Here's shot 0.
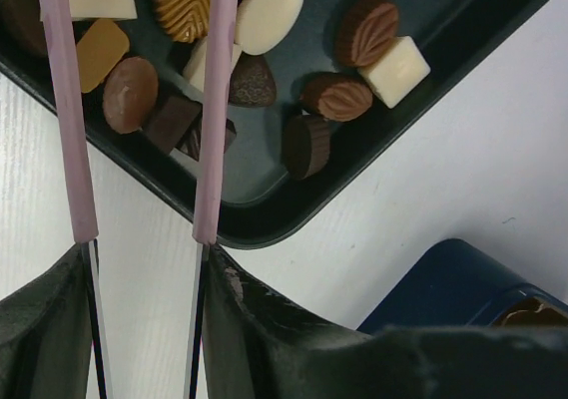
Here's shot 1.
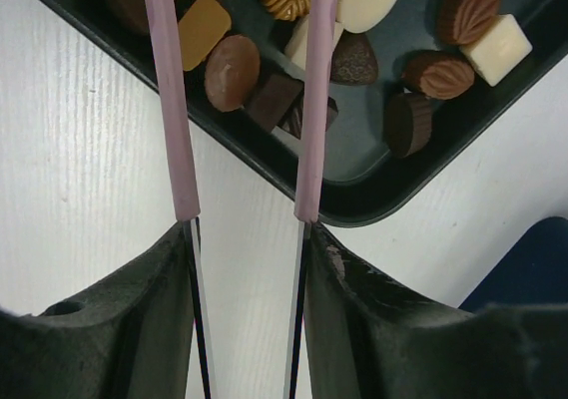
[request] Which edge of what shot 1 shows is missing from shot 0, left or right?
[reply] left
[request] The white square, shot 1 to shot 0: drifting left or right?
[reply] left
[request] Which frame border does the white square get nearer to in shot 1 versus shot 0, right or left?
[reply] right
